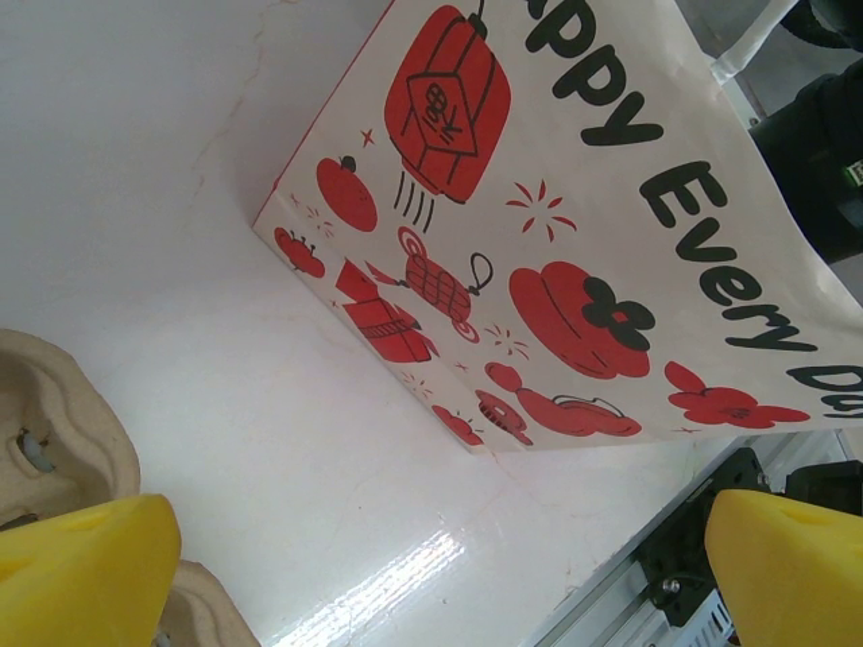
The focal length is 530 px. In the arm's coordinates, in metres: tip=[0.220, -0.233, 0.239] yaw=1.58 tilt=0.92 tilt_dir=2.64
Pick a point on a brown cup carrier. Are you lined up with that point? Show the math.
Brown cup carrier: pixel (68, 452)
Where the gripper would land if it went straight down: (210, 507)
Error right in the image ≈ -0.065 m
Error up in the image ≈ 0.022 m
Image right, in the arm's axes = (cos(yaw), sin(yaw)) = (cos(1.58), sin(1.58)) = (-0.009, 1.000)
Image up, in the arm's axes = (-sin(yaw), cos(yaw)) = (-1.000, -0.009)
Move = error right * image right + error up * image up = -0.065 * (-0.009, 1.000) + 0.022 * (-1.000, -0.009) = (-0.021, -0.065) m
New position = tip + move = (0.220, -0.233) + (-0.021, -0.065) = (0.199, -0.298) m
Length of the move = sqrt((-0.021)^2 + (-0.065)^2) = 0.068 m
Lined up (within 0.02 m)? 0.068 >= 0.02, so no
